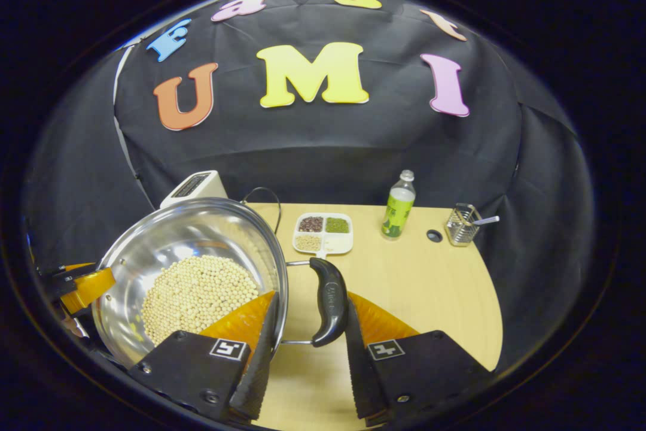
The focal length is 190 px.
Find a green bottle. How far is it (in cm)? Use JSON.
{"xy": [402, 190], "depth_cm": 40.2}
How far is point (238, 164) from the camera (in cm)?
68.8
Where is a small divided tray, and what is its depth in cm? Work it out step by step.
Pixel: (336, 243)
Endpoints: (293, 235), (353, 235)
Size in pixels = 353 - 293 = 60 px
True size: about 16.3 cm
Depth = focal length * true size / size in pixels = 190 * 16.3 / 60 = 51.6 cm
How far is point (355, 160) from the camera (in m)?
0.64
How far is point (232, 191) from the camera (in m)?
0.77
